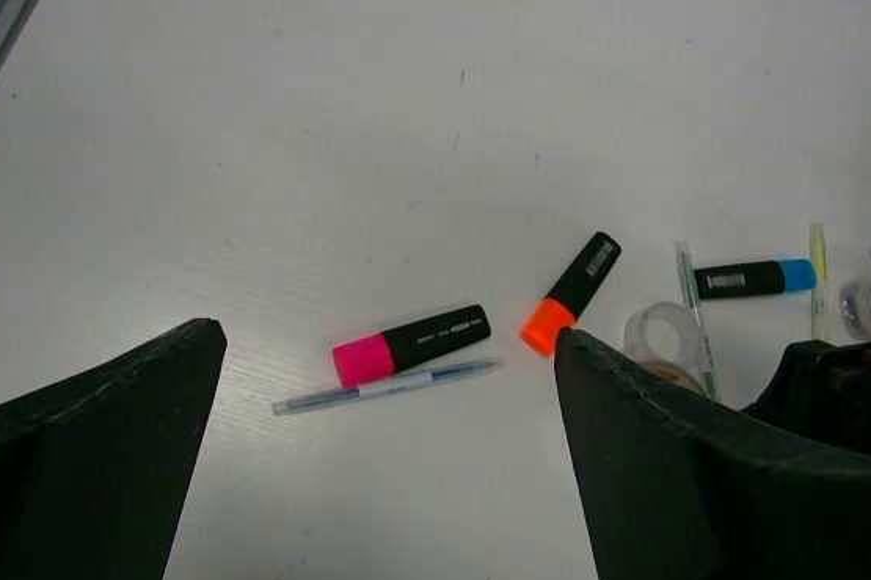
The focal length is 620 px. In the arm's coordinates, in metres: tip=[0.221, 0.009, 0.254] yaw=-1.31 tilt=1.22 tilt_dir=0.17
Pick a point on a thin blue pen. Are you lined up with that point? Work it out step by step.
Thin blue pen: at (407, 381)
Where the gripper would land, going straight down: (301, 421)
Offset right in the picture: about 0.065 m
Offset up in the picture: about 0.026 m
Picture right, in the arm's axes = (cos(yaw), sin(yaw)) = (cos(-1.31), sin(-1.31)) = (0.258, -0.966)
Picture up, in the arm's axes = (-sin(yaw), cos(yaw)) = (0.966, 0.258)
Move = offset right * picture right + offset up * picture up = 0.065 * (0.258, -0.966) + 0.026 * (0.966, 0.258) = (0.042, -0.056) m
Target = tip + move = (0.221, 0.009) + (0.042, -0.056) = (0.263, -0.047) m
Distance to move = sqrt(0.042^2 + (-0.056)^2) = 0.070 m
Lined up (within 0.02 m)? 0.070 >= 0.02, so no
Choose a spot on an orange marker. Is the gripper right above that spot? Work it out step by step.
Orange marker: at (572, 293)
Where the gripper would land, going straight down: (301, 421)
Offset right in the picture: about 0.177 m
Offset up in the picture: about 0.090 m
Picture right, in the arm's axes = (cos(yaw), sin(yaw)) = (cos(-1.31), sin(-1.31)) = (0.258, -0.966)
Picture up, in the arm's axes = (-sin(yaw), cos(yaw)) = (0.966, 0.258)
Move = offset right * picture right + offset up * picture up = 0.177 * (0.258, -0.966) + 0.090 * (0.966, 0.258) = (0.133, -0.148) m
Target = tip + move = (0.221, 0.009) + (0.133, -0.148) = (0.354, -0.139) m
Distance to move = sqrt(0.133^2 + (-0.148)^2) = 0.199 m
Lined up (within 0.02 m)? 0.199 >= 0.02, so no
